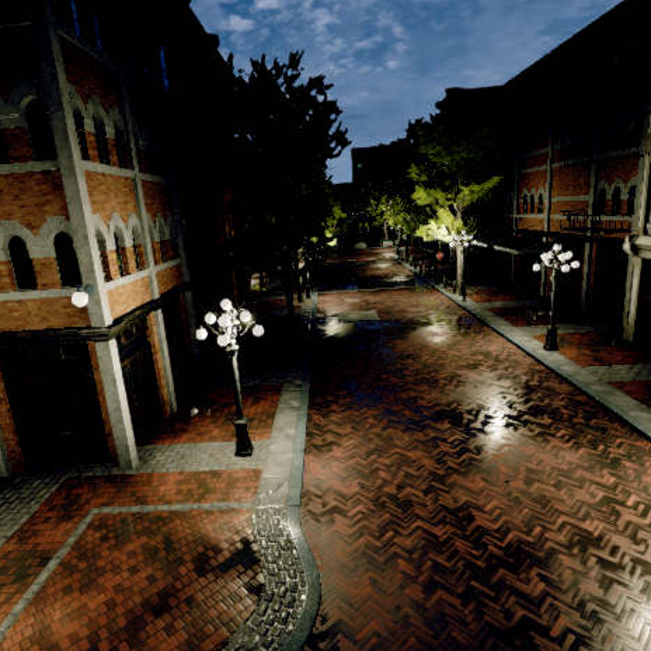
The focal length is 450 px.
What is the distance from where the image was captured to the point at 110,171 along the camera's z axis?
9954mm

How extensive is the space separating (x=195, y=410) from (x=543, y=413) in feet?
31.3

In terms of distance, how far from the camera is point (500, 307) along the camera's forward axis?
23.0m

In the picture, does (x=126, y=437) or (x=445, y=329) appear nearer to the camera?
(x=126, y=437)

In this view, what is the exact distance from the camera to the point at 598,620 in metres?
6.15

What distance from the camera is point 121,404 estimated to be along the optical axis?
379 inches

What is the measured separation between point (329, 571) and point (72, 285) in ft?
24.7

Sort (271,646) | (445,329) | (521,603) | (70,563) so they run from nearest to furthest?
1. (271,646)
2. (521,603)
3. (70,563)
4. (445,329)

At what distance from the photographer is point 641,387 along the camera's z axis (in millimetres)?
12881

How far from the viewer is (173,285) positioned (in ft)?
45.9

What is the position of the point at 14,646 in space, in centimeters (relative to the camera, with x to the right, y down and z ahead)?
(-425, 438, 589)

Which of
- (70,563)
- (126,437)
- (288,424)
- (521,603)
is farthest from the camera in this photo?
(288,424)

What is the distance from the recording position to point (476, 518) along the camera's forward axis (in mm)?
8178

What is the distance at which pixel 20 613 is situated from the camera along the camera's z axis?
6.36 m

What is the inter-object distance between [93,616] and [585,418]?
37.1ft

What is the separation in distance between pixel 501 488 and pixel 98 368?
8.71 m

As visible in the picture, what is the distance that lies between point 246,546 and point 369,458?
12.0 feet

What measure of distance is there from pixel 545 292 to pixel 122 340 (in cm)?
2226

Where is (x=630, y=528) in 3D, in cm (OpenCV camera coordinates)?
(508, 340, 779)

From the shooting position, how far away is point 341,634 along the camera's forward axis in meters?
6.05

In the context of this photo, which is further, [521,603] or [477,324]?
[477,324]

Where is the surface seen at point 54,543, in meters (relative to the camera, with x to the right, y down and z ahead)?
(-4.90, 3.93, 7.81)

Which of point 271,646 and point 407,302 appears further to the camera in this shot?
point 407,302
